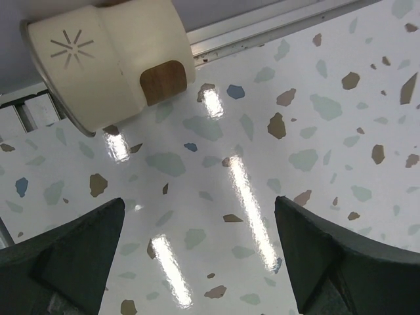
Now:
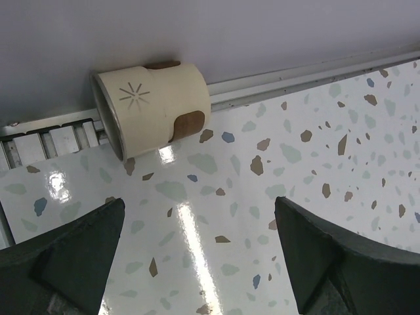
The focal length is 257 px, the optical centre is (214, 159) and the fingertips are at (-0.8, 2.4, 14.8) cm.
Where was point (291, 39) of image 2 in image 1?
out of view
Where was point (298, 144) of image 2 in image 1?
[338, 93]
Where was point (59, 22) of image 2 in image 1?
out of view
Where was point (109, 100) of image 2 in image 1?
[40, 58]
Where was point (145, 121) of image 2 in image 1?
[93, 83]
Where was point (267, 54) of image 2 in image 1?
out of view
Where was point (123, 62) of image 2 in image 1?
[68, 3]
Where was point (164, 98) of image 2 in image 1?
[116, 48]
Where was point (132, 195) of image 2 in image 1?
[120, 170]
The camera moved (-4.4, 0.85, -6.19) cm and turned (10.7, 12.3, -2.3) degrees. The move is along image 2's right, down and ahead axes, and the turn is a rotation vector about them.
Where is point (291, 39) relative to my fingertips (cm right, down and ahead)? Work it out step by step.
In image 1: out of view, so can't triangulate
Estimated depth ≈ 25.6 cm
Right of the camera ≈ 7.8 cm
Down from the camera ≈ -12.1 cm
Offset = (right, down, depth) − fingertips = (7.8, -12.1, 25.6) − (-0.8, 2.4, 14.8) = (8.6, -14.5, 10.8) cm
Would the fingertips close on that exact spot? no
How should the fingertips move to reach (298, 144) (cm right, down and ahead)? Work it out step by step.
In image 1: (338, 93)
Lens distortion: small
Without the rotation = (338, 93) rotated by (-10.7, -12.3, 2.3) degrees = (274, 149)
Parallax in x = 274 − 298 = -24 px
Pixels from centre = 274 − 214 = 60 px
Depth = (focal length × move right − pixels from centre × move ahead) ÷ parallax = (257 × (-4.4) − 60 × (-6.19)) ÷ (-24) = (-1130.8 − (-371.4)) ÷ (-24) = -759.4 ÷ (-24) = 31.6 cm
Right of the camera ≈ 10.5 cm
Down from the camera ≈ -1.9 cm
Offset = (right, down, depth) − fingertips = (10.5, -1.9, 31.6) − (-0.8, 2.4, 14.8) = (11.3, -4.3, 16.8) cm
Would the fingertips close on that exact spot? no
